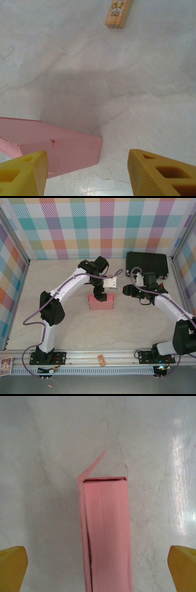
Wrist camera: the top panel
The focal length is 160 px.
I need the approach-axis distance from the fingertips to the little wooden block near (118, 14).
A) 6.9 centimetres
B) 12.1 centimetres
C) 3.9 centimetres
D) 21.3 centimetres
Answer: D) 21.3 centimetres
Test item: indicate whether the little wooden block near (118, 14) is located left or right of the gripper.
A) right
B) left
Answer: A) right
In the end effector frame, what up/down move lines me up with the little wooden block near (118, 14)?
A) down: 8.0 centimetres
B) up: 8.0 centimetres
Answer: B) up: 8.0 centimetres
